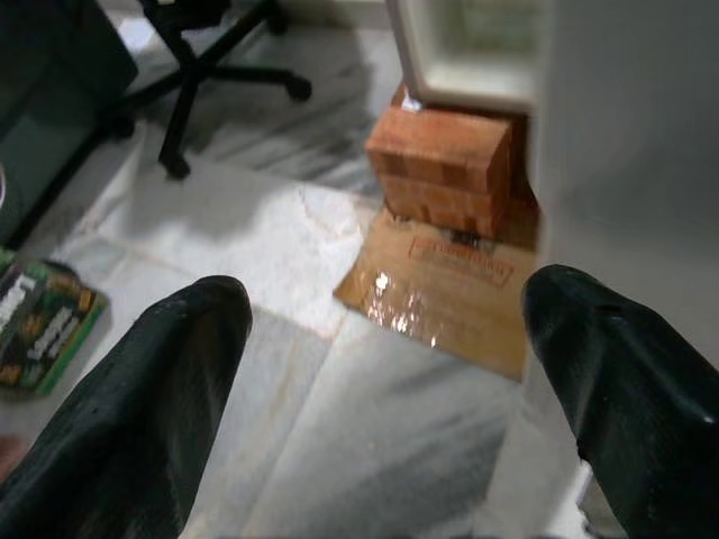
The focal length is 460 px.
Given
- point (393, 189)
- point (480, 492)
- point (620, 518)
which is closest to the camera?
point (620, 518)

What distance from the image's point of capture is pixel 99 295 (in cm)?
100.1

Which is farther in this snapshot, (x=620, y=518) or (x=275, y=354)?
(x=275, y=354)

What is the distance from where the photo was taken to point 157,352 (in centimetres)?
6.5

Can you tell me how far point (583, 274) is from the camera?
0.091 m

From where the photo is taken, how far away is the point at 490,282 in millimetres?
778

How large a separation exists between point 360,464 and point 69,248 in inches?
36.05

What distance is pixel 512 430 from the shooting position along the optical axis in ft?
2.178

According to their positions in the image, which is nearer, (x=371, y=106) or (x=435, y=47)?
(x=435, y=47)

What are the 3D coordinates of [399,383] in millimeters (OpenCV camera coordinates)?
(63, 186, 745)

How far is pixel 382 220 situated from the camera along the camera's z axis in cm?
89.8

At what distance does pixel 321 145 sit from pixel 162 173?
17.12 inches

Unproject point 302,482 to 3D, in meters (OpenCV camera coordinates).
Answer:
(-0.090, 0.334, 0.716)

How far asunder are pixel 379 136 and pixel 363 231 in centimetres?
21.7

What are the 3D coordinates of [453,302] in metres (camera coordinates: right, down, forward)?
(0.157, 0.058, 0.780)

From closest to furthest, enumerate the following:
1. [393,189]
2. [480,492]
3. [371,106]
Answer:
[480,492] < [393,189] < [371,106]

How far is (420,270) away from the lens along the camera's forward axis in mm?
826

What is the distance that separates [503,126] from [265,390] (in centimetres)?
58.2

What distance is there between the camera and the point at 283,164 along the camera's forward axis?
1051mm

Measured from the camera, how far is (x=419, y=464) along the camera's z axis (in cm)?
67.9

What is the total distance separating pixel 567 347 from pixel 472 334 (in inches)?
26.94

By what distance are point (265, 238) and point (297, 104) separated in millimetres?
388

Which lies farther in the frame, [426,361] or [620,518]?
[426,361]
